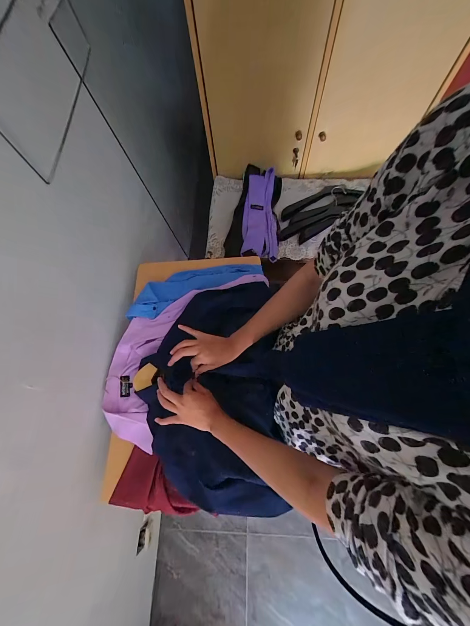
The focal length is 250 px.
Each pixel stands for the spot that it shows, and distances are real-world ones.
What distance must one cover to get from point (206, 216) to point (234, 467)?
118.5 centimetres

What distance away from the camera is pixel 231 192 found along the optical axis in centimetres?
100.2

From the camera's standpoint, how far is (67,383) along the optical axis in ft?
2.72

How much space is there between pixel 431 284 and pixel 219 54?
2.387 ft

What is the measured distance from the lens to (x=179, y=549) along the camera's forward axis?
1.15 metres

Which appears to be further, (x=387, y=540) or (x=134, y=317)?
(x=134, y=317)

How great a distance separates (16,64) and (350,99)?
916 mm

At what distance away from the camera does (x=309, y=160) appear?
94.7cm

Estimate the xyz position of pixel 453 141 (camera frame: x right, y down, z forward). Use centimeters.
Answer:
(15.9, -12.5, 18.3)

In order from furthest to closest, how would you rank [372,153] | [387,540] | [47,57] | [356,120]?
[372,153]
[356,120]
[47,57]
[387,540]

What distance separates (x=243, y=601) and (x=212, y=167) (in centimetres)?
187.3

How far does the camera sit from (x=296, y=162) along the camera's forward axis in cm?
98.1

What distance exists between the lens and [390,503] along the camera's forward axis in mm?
201

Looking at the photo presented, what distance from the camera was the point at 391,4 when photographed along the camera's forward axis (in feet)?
2.15

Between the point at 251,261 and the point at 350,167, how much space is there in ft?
2.02

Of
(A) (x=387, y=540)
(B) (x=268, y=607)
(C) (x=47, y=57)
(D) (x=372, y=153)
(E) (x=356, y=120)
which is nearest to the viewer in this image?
(A) (x=387, y=540)

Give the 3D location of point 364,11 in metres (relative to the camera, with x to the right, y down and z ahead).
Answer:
(0.328, -0.762, 0.634)

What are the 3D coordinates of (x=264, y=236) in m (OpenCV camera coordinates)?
(0.106, -0.273, 0.899)

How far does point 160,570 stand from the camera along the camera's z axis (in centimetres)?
111.7

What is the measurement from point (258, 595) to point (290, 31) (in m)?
1.95

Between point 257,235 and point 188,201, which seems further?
point 188,201

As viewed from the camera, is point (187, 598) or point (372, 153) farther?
point (187, 598)

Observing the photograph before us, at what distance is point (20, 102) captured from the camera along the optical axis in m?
0.67
